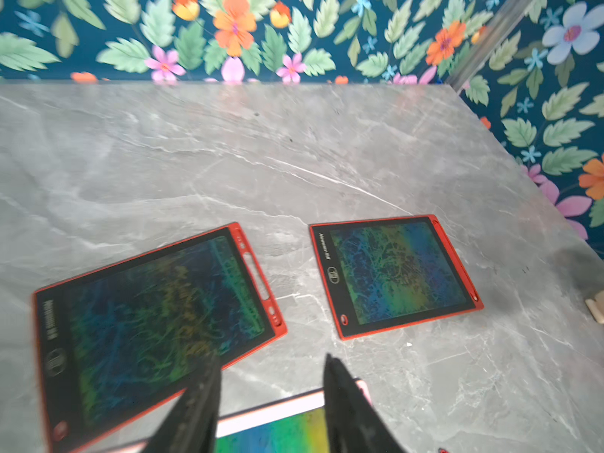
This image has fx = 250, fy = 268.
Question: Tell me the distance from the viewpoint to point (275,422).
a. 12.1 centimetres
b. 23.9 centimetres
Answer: b.

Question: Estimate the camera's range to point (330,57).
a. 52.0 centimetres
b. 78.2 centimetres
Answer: a.

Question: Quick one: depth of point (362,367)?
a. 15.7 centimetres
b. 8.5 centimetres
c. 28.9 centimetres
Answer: c.

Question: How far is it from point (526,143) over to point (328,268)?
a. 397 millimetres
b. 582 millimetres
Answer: b.

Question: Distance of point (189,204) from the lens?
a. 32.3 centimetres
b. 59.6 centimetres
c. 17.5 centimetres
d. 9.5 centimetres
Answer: a.

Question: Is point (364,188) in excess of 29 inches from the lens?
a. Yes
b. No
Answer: b.

